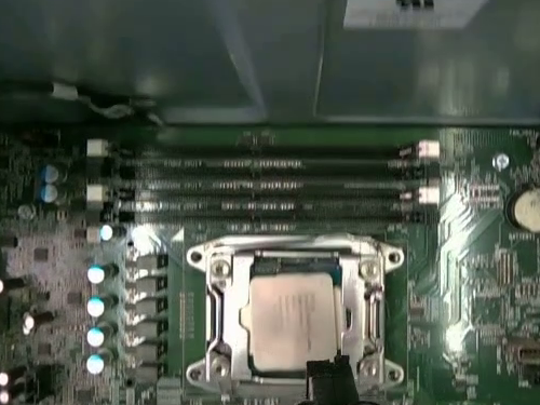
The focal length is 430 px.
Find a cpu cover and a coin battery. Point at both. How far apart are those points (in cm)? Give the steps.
Cpu cover: pixel (217, 315), depth ≈ 19.8 cm
Coin battery: pixel (530, 207), depth ≈ 20.1 cm
Difference across the image ≈ 15.5 cm
Depth difference = 20.1 - 19.8 = 0.3 cm
Total distance = sqrt(difference across the image^2 + depth difference^2) = sqrt(15.5^2 + 0.3^2) = 15.5 cm
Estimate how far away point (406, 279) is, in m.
0.20
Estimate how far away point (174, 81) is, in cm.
15.3
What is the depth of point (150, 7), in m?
0.10
